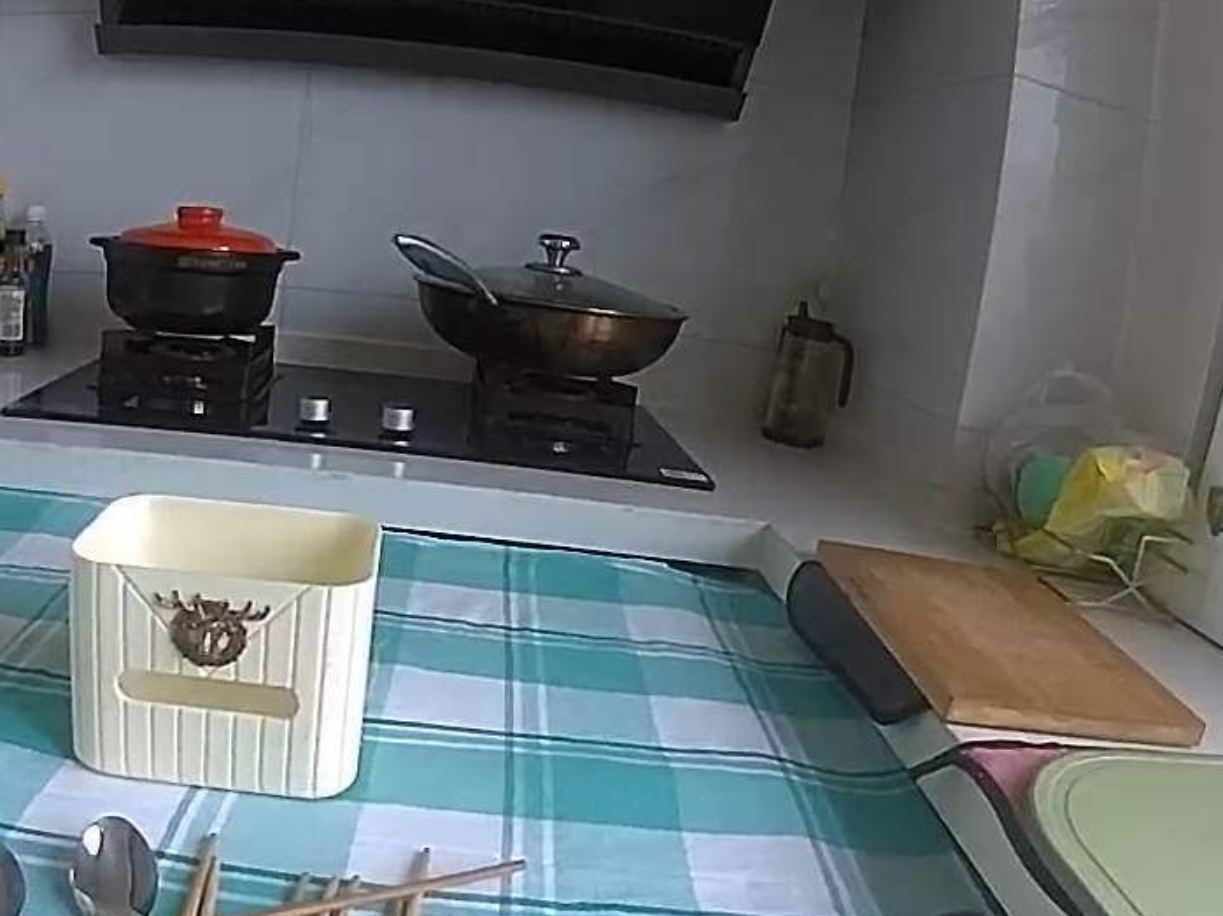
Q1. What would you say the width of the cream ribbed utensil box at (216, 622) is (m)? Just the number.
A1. 0.158

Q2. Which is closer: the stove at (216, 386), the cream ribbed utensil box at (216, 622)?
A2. cream ribbed utensil box

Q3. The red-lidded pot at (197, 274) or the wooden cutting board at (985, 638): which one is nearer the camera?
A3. wooden cutting board

